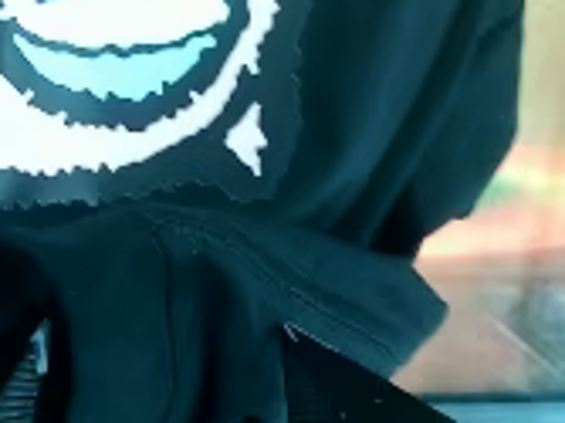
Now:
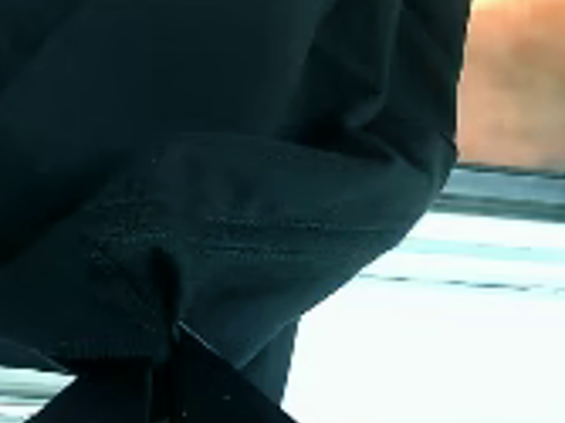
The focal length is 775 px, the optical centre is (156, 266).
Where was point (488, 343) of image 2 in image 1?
out of view
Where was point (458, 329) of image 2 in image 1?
out of view
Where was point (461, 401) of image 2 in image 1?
out of view
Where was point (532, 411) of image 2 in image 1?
out of view
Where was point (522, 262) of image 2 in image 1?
out of view
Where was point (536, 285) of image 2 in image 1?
out of view
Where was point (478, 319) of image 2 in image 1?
out of view
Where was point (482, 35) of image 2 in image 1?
[516, 257]
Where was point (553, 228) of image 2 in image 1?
out of view
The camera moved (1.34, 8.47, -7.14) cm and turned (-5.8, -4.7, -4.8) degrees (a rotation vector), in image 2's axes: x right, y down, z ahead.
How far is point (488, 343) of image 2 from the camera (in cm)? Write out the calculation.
Same point in image 1: out of view, so can't triangulate
Estimated depth ~ 42.6 cm
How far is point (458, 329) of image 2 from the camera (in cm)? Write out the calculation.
Same point in image 1: out of view, so can't triangulate
Estimated depth ~ 42.2 cm
